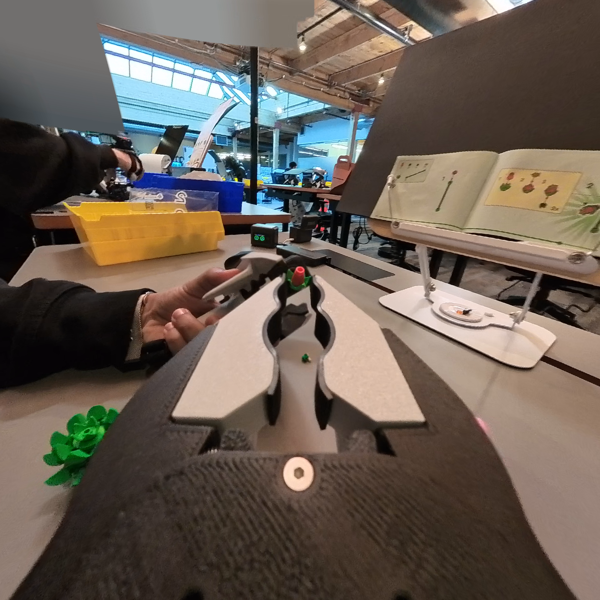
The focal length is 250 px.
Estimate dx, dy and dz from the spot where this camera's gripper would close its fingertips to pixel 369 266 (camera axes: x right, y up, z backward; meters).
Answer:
(0.180, 0.072, -0.503)

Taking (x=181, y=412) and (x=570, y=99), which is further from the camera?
(x=570, y=99)

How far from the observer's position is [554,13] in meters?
0.29

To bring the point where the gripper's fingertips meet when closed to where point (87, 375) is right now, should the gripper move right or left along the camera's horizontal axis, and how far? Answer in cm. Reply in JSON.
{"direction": "left", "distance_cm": 21.1}

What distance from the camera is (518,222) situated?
27.7cm

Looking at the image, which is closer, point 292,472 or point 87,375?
point 292,472

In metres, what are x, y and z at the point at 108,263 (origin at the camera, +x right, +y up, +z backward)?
(-0.398, 0.076, -0.523)

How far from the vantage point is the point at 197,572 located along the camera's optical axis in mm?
39

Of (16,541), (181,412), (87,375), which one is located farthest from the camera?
(87,375)

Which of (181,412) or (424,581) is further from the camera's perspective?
(181,412)

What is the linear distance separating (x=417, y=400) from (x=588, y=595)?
189mm

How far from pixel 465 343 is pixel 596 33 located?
35.7 cm

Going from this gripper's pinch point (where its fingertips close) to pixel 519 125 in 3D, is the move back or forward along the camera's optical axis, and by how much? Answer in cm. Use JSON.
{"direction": "forward", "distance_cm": 14.2}

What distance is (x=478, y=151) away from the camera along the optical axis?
12.52 inches

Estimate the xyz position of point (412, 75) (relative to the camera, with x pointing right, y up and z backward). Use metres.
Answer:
(0.181, 0.361, -0.405)

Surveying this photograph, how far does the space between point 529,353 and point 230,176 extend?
16.444 feet

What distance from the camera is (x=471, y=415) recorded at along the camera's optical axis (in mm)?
65

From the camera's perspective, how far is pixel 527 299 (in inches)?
13.26

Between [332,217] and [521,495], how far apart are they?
2794 mm

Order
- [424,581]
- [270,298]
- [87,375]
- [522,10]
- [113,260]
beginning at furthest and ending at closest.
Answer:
[113,260] → [522,10] → [87,375] → [270,298] → [424,581]

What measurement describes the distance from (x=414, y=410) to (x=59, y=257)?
0.76 m

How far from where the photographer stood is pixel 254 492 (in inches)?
1.85

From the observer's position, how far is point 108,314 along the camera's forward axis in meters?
0.25

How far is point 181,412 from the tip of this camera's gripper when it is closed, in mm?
103

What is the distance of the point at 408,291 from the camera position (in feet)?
1.66

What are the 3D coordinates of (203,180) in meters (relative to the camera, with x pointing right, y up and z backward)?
(-0.315, 0.389, -0.820)

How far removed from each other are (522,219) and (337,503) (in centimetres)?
35.2
